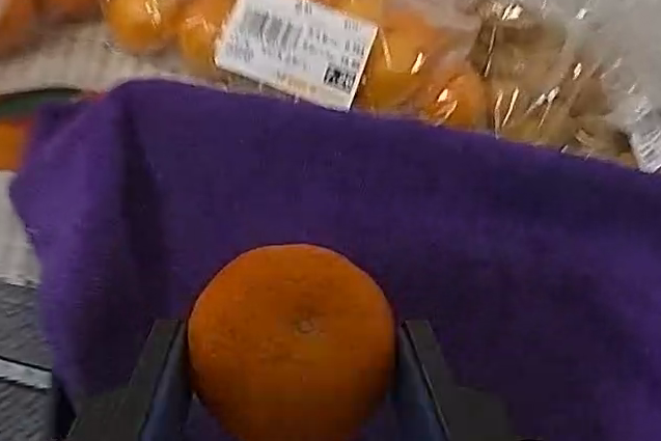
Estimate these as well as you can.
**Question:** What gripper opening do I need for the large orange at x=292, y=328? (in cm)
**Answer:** 3.8cm

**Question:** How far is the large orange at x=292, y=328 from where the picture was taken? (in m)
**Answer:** 0.109m

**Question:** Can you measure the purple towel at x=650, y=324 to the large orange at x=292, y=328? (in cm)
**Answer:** 19.1cm

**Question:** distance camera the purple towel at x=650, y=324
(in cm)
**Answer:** 22.6cm

